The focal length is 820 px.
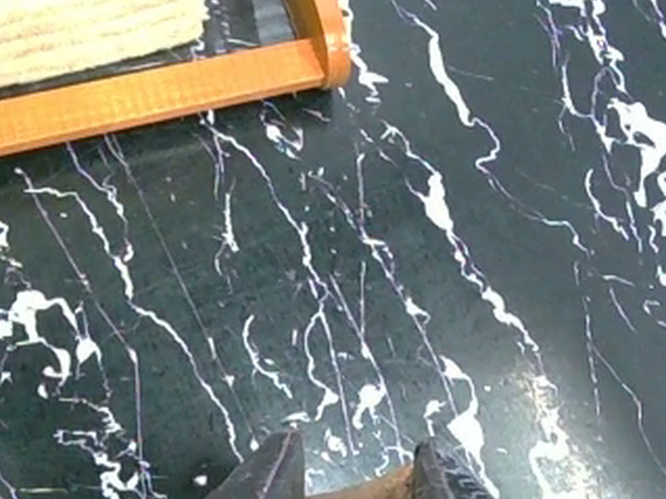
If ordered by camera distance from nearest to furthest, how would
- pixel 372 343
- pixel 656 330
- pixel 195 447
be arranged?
1. pixel 195 447
2. pixel 372 343
3. pixel 656 330

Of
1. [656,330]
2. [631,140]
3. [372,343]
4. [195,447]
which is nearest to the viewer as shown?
[195,447]

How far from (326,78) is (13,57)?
13.0cm

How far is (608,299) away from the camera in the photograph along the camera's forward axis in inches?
15.75

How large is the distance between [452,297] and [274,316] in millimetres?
85

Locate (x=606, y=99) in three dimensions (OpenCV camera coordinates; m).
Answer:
(0.144, -0.078, 0.433)

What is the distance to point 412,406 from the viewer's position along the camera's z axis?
366mm

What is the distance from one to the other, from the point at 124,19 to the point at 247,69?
57 mm

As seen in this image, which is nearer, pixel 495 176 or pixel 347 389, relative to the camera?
pixel 347 389

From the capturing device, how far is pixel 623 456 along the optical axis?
378mm

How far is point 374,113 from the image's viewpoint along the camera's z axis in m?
0.405

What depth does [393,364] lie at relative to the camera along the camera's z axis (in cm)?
37.1

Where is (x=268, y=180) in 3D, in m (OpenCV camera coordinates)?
(-0.030, -0.031, 0.385)

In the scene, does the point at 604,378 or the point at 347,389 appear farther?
the point at 604,378

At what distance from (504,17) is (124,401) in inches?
10.69

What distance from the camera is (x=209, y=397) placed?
351 mm

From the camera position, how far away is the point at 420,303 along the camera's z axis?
381 mm

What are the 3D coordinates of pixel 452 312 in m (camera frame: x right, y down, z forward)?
(0.056, 0.030, 0.383)

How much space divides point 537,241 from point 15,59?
0.246 metres

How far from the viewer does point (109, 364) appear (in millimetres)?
348

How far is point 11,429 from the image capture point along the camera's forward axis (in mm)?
333

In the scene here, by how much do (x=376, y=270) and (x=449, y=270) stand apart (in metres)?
0.036
